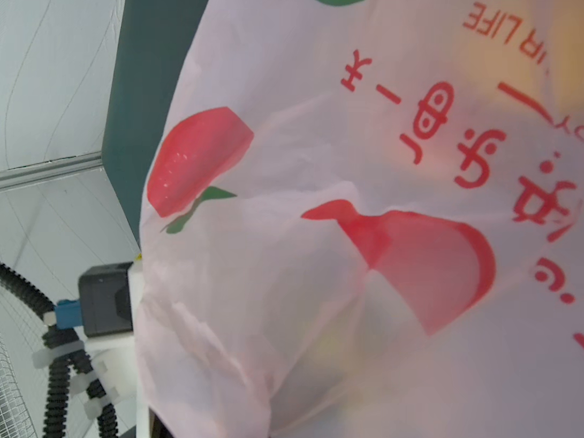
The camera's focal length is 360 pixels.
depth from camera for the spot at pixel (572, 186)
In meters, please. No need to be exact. 0.12 meters.
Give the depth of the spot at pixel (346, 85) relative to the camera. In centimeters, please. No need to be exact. Estimated at 16 centimeters.
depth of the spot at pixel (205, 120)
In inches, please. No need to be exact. About 6 inches from the camera.
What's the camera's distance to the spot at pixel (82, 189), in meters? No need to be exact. I'd say 0.84 meters.
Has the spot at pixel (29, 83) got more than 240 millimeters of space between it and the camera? yes
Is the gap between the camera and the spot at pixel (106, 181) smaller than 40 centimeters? no
